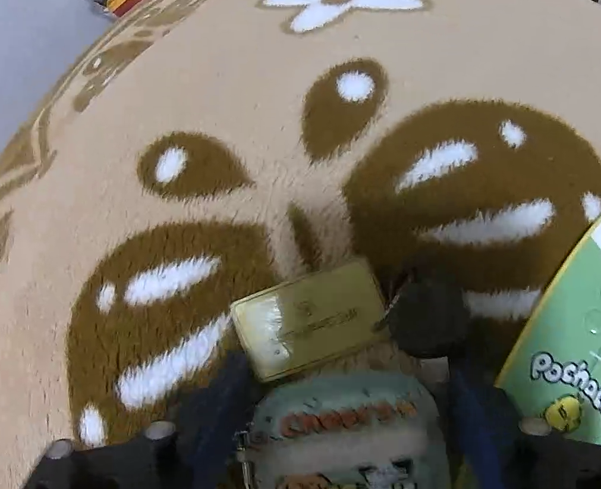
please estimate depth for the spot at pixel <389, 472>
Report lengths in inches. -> About 3 in from the camera.
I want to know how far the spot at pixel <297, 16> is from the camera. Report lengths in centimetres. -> Looks like 20 cm.
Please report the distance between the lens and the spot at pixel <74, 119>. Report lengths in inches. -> Around 9 in.
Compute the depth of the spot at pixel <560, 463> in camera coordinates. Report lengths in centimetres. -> Maybe 5 cm.
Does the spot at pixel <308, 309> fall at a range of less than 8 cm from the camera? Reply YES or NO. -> NO
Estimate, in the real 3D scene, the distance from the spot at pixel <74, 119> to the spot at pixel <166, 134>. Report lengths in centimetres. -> That's roughly 13 cm.
